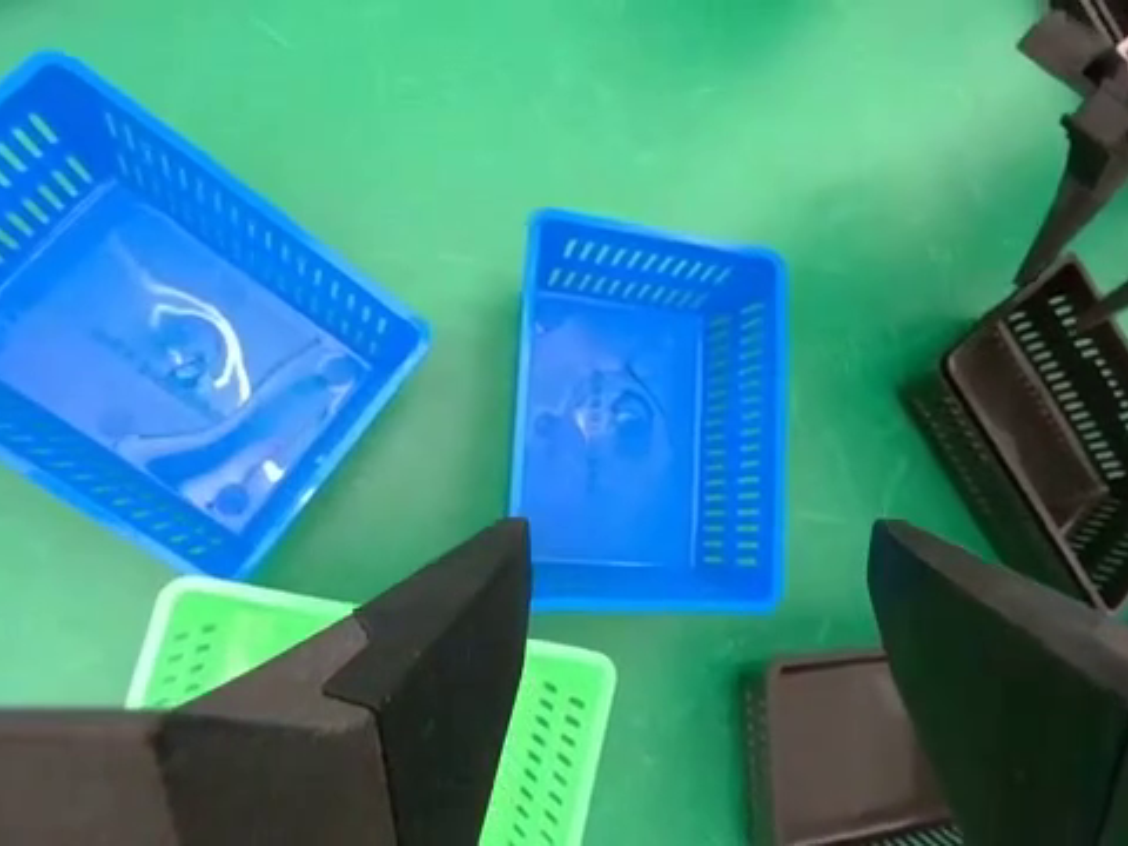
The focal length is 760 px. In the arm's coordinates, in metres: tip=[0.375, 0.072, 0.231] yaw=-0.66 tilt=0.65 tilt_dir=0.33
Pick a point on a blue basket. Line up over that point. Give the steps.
Blue basket: at (132, 318)
Where the gripper would land: (448, 567)
Gap right in the picture: about -0.123 m
Gap up in the picture: about 0.095 m
Picture right, in the arm's axes = (cos(yaw), sin(yaw)) = (cos(-0.66), sin(-0.66)) = (0.790, -0.613)
Picture up, in the arm's axes = (-sin(yaw), cos(yaw)) = (0.613, 0.790)
Move = gap right * picture right + gap up * picture up = -0.123 * (0.790, -0.613) + 0.095 * (0.613, 0.790) = (-0.039, 0.150) m
Target = tip + move = (0.375, 0.072) + (-0.039, 0.150) = (0.336, 0.222) m
Length of the move = sqrt((-0.039)^2 + 0.150^2) = 0.155 m
Lined up before the move (within 0.02 m)? 0.155 >= 0.02, so no
